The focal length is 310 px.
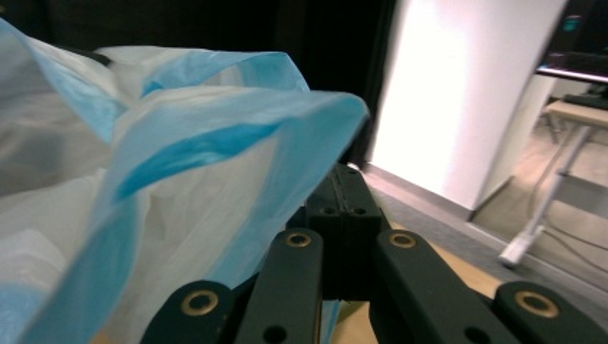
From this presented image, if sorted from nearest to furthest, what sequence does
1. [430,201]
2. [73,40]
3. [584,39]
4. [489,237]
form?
[73,40], [584,39], [489,237], [430,201]

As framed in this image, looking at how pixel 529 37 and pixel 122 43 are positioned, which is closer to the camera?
pixel 122 43

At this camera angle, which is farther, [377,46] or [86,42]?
[377,46]

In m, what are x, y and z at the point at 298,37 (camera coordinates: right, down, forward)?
(-0.021, -0.661, 1.538)

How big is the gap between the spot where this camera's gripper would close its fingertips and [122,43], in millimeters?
1215

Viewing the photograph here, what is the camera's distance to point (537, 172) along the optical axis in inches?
94.22

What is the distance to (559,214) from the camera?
1884 millimetres

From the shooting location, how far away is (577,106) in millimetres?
1203

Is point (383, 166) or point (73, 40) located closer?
point (73, 40)

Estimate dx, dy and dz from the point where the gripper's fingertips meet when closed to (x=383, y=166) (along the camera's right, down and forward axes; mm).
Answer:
(504, -36, 1879)

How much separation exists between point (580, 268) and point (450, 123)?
900 mm

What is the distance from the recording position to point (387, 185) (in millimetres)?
1982

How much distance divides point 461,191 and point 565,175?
17.78 inches

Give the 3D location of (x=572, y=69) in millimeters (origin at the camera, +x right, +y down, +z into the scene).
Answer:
(1161, -440, 1333)

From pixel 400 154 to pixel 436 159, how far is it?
21.4 centimetres

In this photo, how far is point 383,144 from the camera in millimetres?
1950

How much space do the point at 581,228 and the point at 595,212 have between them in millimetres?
432

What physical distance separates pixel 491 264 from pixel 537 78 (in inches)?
35.54

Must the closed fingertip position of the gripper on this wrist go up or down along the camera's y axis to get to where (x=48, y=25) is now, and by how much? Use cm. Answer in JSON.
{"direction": "up", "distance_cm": 44.2}

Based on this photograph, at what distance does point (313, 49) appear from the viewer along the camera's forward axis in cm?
154.1

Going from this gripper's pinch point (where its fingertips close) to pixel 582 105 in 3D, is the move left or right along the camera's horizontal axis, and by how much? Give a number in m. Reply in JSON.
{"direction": "right", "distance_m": 1.113}

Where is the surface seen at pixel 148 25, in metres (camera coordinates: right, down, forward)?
(-0.542, -0.514, 1.085)

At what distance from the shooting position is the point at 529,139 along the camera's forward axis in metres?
3.172

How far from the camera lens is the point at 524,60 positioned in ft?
4.506

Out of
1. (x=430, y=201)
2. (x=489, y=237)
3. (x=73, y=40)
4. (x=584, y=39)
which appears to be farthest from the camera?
(x=430, y=201)

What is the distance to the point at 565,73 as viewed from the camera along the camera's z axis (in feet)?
4.427

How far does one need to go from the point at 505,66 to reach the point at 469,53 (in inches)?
6.76
